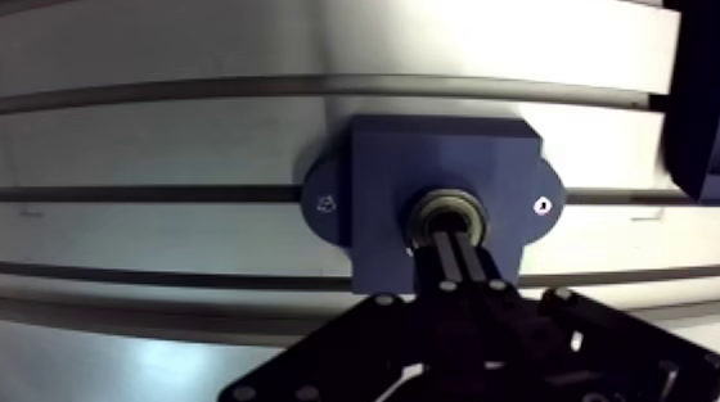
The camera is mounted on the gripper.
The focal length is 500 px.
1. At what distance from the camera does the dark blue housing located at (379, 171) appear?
The image puts the dark blue housing located at (379, 171) at a depth of 0.190 m.
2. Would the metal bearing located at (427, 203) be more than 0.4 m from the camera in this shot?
no
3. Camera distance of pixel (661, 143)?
From where the picture was taken, pixel (661, 143) is about 0.208 m away.
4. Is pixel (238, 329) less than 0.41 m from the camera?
yes
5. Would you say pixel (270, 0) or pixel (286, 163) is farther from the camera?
From the camera's viewpoint, the farther of pixel (270, 0) and pixel (286, 163) is pixel (286, 163).
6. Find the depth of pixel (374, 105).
Pixel (374, 105) appears at a camera distance of 0.203 m.
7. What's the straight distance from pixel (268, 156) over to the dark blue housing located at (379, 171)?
Measured in 3D, the distance from pixel (268, 156) to the dark blue housing located at (379, 171) is 0.053 m.
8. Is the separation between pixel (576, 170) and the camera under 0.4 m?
yes
